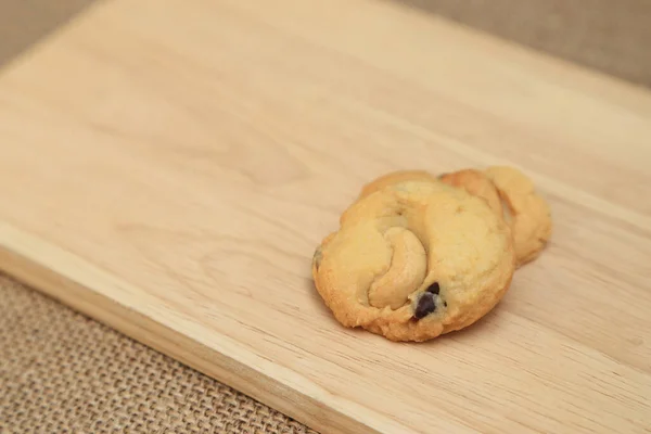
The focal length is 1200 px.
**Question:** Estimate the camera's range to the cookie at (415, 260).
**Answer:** 29.4 cm

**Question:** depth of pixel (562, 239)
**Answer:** 32.4 cm

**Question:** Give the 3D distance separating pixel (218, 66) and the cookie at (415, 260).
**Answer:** 12.0 cm

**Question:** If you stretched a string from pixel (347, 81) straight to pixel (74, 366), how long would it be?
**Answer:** 12.2 cm

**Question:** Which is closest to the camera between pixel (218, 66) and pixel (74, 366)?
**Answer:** pixel (74, 366)

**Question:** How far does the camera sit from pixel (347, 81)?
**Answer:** 37.5 cm

